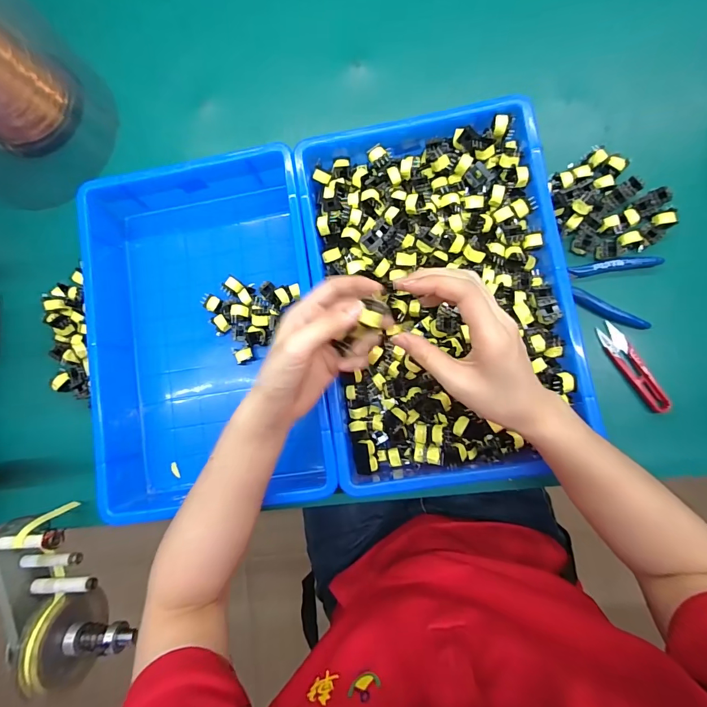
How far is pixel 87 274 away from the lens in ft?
1.369

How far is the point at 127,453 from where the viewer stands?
0.445 m

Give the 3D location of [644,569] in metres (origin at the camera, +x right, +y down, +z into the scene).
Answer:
(0.236, 0.176, 0.323)

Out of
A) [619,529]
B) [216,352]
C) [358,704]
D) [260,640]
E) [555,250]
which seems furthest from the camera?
[260,640]

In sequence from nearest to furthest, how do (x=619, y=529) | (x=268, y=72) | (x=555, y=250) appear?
(x=619, y=529)
(x=555, y=250)
(x=268, y=72)

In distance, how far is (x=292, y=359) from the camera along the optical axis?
10.92 inches

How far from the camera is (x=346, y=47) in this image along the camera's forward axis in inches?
20.08

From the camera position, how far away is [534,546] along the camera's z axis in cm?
47.9

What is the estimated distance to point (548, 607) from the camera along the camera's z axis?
0.307 metres

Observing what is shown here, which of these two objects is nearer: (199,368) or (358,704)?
(358,704)

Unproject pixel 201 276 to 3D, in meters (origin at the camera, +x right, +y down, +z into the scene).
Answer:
(-0.184, -0.093, 0.471)

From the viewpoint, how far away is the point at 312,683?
0.885 ft

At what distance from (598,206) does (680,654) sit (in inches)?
15.25

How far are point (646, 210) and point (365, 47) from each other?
1.302ft

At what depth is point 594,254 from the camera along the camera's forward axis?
1.390 ft

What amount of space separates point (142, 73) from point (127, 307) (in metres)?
0.299

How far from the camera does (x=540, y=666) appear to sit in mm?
245

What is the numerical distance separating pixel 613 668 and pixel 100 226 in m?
0.581

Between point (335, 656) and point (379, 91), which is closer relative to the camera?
point (335, 656)

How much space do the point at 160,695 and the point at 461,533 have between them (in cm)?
33.7

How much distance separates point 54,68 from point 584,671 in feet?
2.520

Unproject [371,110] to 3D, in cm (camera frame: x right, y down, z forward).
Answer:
(2.4, -31.9, 51.3)
